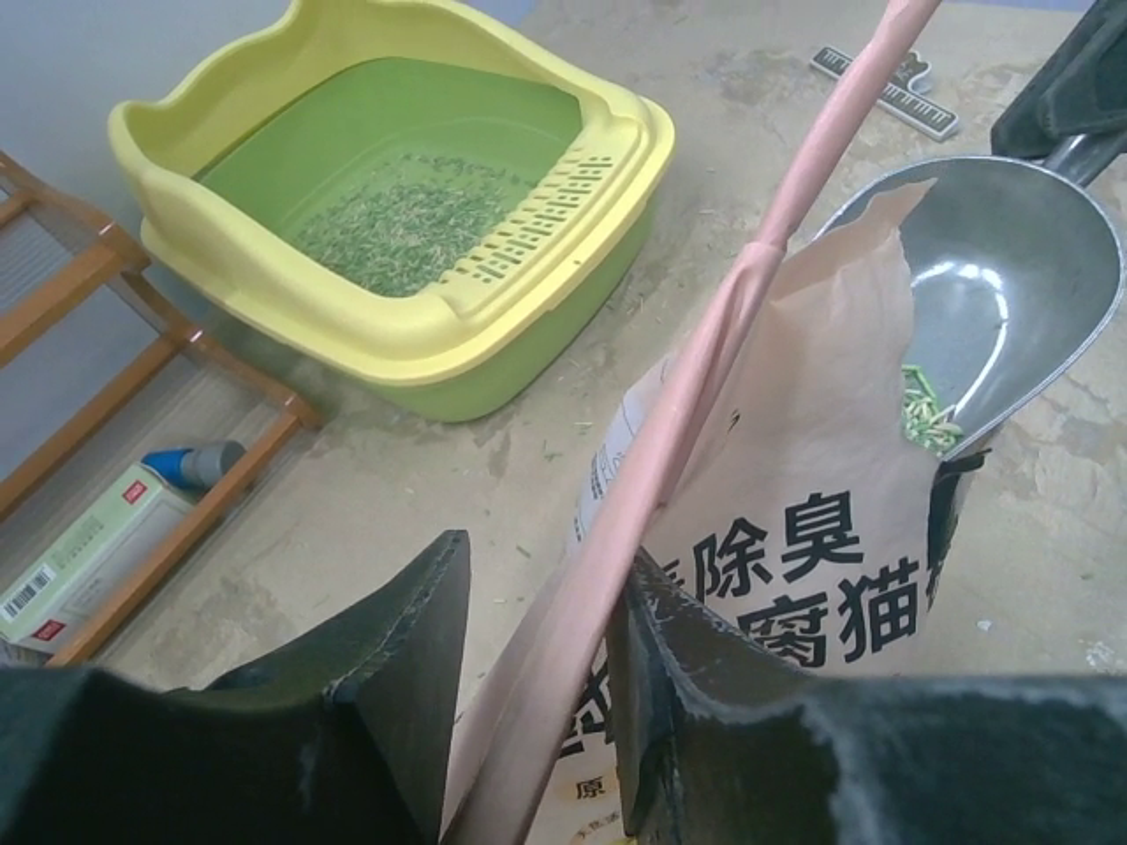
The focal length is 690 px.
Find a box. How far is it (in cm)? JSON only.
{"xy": [48, 602], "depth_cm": 38.1}
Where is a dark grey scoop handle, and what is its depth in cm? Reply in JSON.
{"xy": [1082, 157], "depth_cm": 20.4}
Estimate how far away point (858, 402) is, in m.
0.170
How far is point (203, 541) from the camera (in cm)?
44.4
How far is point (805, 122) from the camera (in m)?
0.551
